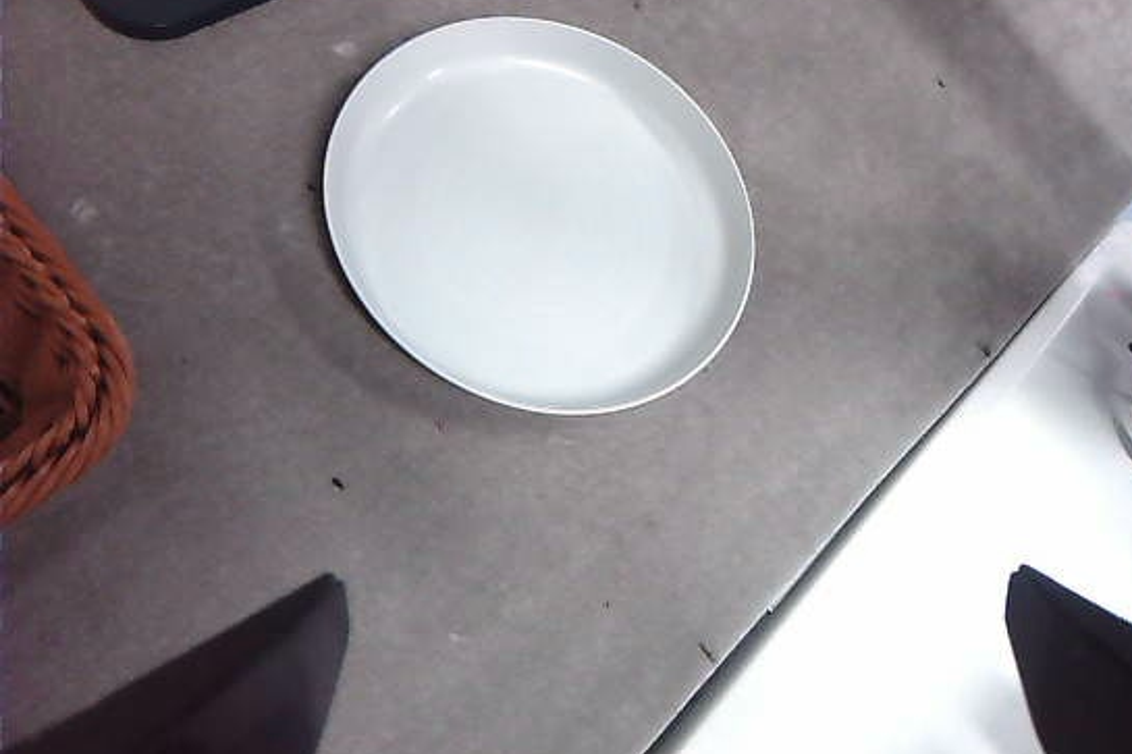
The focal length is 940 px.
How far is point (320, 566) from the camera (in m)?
0.341
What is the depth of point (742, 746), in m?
0.376
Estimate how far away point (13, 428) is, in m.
0.307
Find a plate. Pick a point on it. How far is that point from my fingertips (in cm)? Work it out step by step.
Where the fingertips would meet: at (687, 595), depth ≈ 12.3 cm
Plate: at (541, 210), depth ≈ 41.6 cm
Forward = object depth - fingertip depth = 41.6 - 12.3 = 29.3 cm
Right of the fingertips ≈ -6.3 cm
Down from the fingertips ≈ -9.9 cm
Total distance = √(forward² + right² + down²) = √(29.3² + (-6.3)² + (-9.9)²) = 31.6 cm
